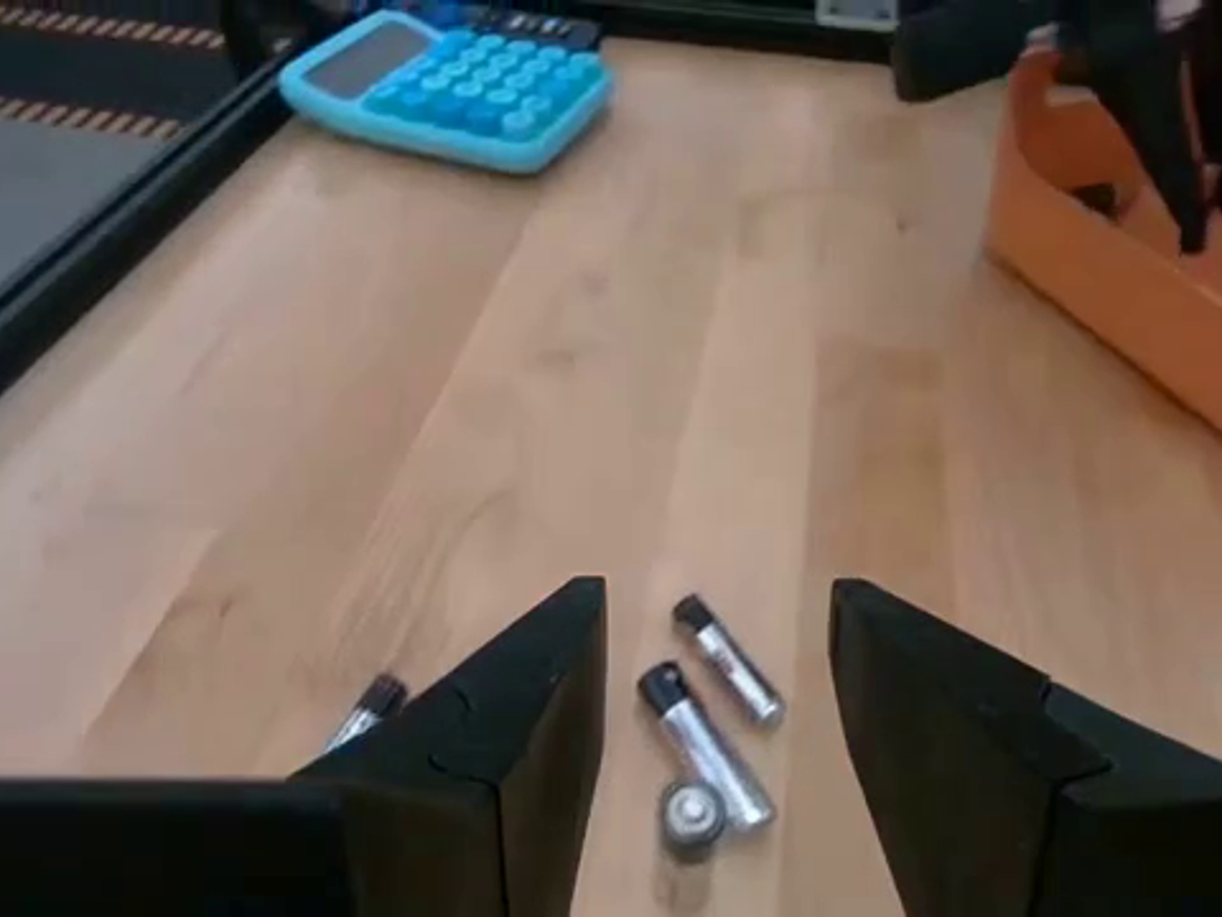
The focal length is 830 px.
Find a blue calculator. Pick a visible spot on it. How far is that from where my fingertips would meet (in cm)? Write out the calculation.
Where the fingertips would meet: pixel (734, 611), depth ≈ 11.0 cm
Blue calculator: pixel (467, 98), depth ≈ 41.7 cm
Ahead = object depth - fingertip depth = 41.7 - 11.0 = 30.7 cm
Right of the fingertips ≈ -10.7 cm
Down from the fingertips ≈ -20.6 cm
Distance = sqrt(ahead^2 + right^2 + down^2) = sqrt(30.7^2 + (-10.7)^2 + (-20.6)^2) = 38.5 cm
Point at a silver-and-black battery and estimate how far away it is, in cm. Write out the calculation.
Position in the image: (698, 625)
Edges: (681, 601), (778, 723)
Span in the image = sqrt((778 - 681)^2 + (723 - 601)^2) = 156 px
Real span ≈ 4.4 cm
Distance from the camera = focal length * real span / span in the image = 830 * 4.4 / 156 = 23.4 cm
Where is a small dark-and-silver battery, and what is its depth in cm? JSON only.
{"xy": [688, 806], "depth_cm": 21.0}
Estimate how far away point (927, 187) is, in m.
0.421
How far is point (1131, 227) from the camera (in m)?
0.396
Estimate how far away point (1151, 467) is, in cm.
29.7
